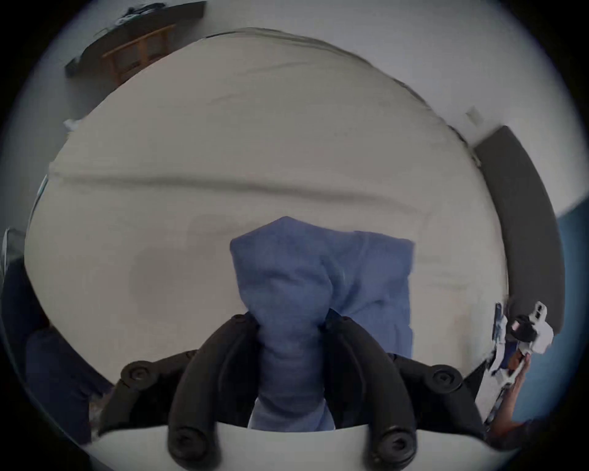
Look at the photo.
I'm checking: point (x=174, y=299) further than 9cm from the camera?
Yes.

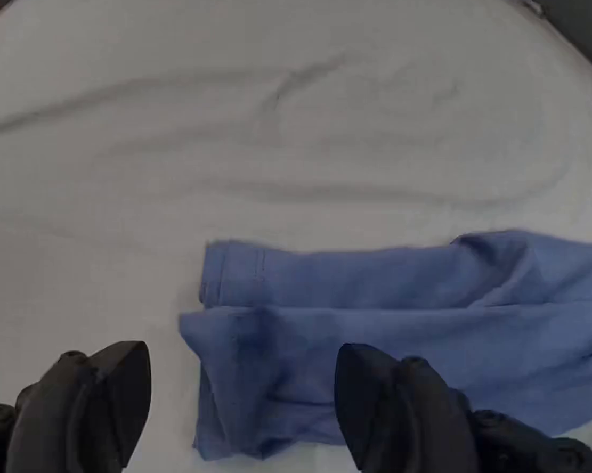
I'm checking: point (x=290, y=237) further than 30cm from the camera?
No.

